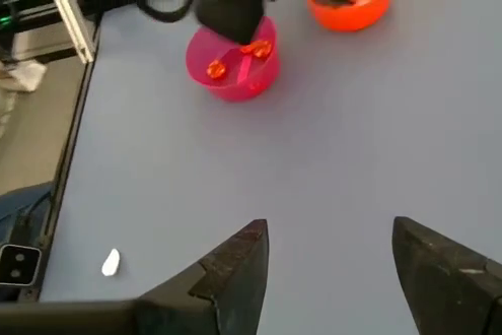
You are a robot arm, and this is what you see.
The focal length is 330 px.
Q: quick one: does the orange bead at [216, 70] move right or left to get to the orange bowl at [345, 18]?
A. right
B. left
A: A
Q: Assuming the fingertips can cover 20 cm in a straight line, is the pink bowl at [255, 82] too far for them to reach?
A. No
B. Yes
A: B
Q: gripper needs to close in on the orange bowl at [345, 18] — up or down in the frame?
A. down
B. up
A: B
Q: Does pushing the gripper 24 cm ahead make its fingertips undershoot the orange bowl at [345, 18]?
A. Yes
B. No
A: A
